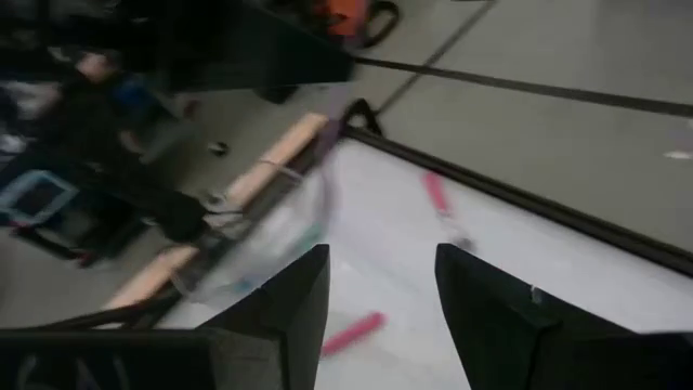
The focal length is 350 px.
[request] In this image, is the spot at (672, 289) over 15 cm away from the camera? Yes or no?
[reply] yes
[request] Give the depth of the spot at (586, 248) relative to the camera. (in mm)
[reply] The spot at (586, 248) sits about 424 mm away.
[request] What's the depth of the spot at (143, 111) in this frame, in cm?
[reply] Looks like 306.4 cm.
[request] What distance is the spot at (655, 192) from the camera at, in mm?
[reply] Its depth is about 1241 mm.
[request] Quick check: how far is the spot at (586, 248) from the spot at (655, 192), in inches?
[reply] It comes to 45.5 in.
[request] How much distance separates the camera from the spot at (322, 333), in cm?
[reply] Maybe 9.2 cm.
